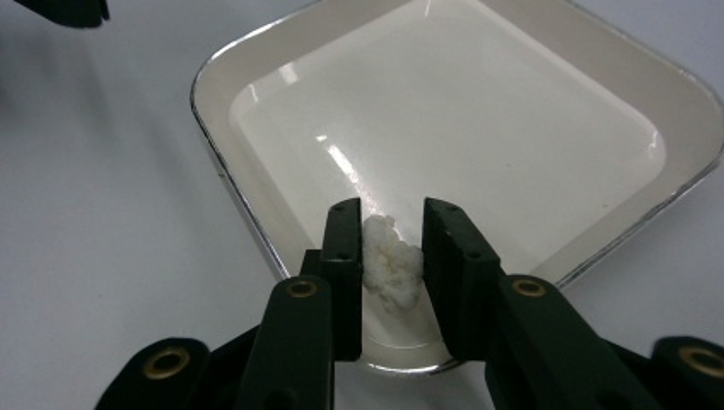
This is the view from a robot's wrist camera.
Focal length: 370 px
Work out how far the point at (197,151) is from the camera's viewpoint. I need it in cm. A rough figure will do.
15 centimetres.
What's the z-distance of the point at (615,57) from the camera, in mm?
139 millimetres.
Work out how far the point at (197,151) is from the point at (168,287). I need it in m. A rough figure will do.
0.06 metres.
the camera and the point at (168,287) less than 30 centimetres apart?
Yes.
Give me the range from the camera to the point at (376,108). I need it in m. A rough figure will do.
0.15 metres.
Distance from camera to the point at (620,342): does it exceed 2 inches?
Yes.
